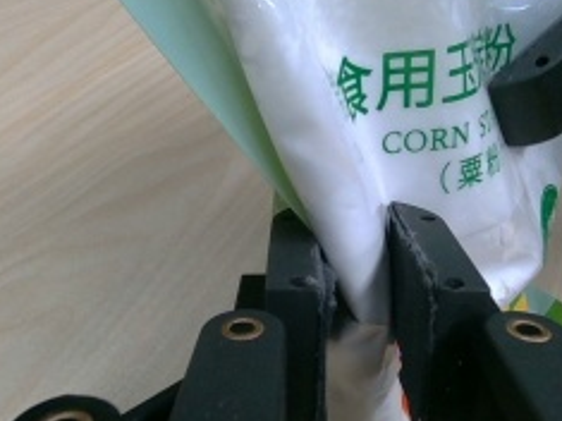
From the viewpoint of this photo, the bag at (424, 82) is 9 cm away.
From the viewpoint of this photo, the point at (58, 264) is 18 cm away.
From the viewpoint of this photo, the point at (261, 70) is 8 cm away.
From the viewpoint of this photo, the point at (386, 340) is 10 cm away.
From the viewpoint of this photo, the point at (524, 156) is 11 cm away.
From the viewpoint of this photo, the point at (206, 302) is 18 cm away.
